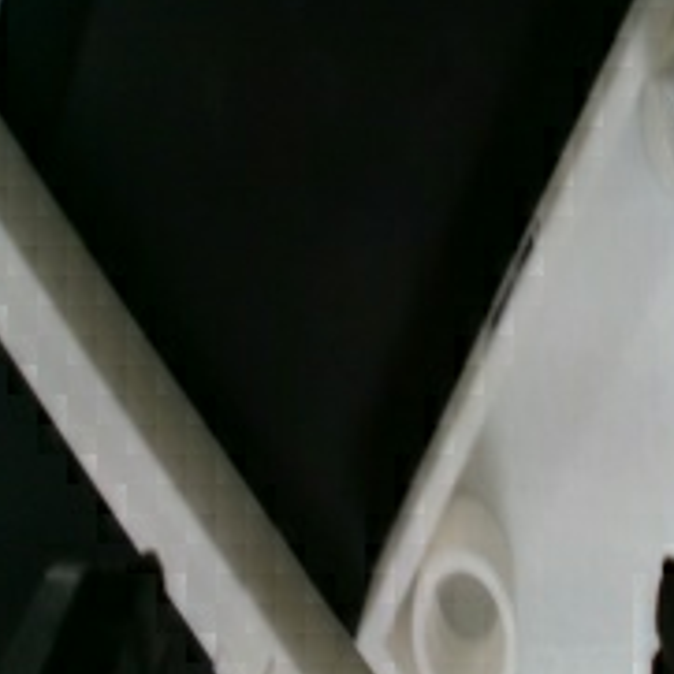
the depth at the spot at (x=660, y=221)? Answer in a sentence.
The spot at (x=660, y=221) has a depth from the camera of 0.178 metres.
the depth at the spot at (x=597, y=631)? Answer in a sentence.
The spot at (x=597, y=631) has a depth from the camera of 0.199 metres.
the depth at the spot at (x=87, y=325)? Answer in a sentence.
The spot at (x=87, y=325) has a depth from the camera of 0.215 metres.
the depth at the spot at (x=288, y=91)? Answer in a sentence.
The spot at (x=288, y=91) has a depth from the camera of 0.207 metres.
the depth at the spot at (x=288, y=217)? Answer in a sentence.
The spot at (x=288, y=217) has a depth from the camera of 0.213 metres.
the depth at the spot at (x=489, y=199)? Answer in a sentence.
The spot at (x=489, y=199) has a depth from the camera of 0.194 metres.
